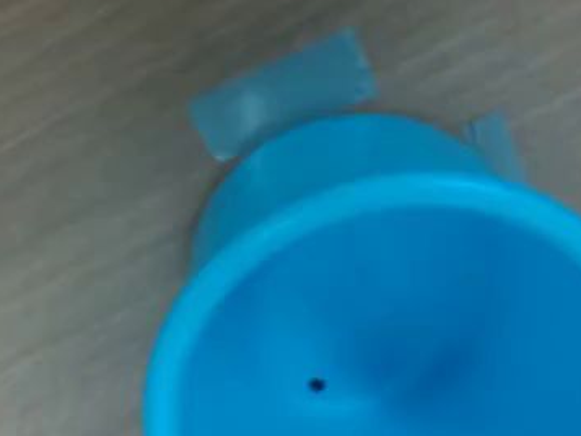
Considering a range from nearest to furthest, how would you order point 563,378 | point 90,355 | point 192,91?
point 563,378 → point 192,91 → point 90,355

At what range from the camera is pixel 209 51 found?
240 mm

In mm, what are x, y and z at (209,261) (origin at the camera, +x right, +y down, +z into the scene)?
(-15, 8, 184)

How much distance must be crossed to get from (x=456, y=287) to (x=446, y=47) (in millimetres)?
61

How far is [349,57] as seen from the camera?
0.24m

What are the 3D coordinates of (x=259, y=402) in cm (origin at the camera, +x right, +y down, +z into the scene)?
(-0.8, 4.8, 25.8)

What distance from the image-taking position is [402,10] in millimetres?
241

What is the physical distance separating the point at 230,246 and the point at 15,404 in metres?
0.12

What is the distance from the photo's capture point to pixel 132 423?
27.5cm

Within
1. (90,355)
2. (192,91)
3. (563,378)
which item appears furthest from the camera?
(90,355)

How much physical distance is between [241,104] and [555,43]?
7.6 cm

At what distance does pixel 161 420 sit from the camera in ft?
0.63

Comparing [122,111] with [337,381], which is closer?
[122,111]

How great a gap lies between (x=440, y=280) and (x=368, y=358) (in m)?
0.03

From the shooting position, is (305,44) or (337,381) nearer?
(305,44)

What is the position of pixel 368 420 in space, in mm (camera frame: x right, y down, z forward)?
(21, 55, 269)

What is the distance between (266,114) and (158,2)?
0.122 feet

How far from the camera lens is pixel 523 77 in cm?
24.9

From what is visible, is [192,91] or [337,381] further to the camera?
[337,381]

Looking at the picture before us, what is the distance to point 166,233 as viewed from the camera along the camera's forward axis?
0.26m

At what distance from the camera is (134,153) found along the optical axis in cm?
24.7

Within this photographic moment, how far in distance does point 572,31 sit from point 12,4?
13.2cm

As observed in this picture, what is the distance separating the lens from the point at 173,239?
0.841 ft
